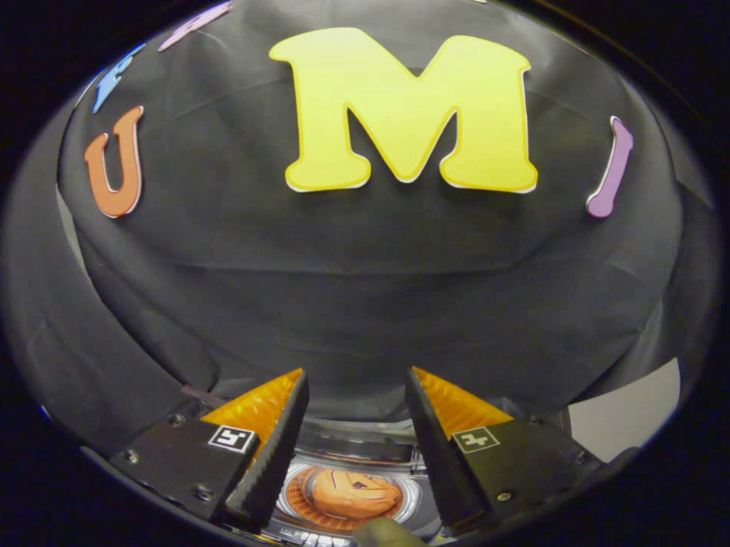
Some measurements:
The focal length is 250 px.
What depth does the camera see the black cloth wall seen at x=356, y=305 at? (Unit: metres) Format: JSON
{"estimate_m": 0.499}
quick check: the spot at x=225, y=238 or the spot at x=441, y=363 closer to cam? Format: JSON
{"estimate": "spot at x=225, y=238"}
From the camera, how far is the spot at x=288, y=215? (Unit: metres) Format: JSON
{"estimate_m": 0.370}
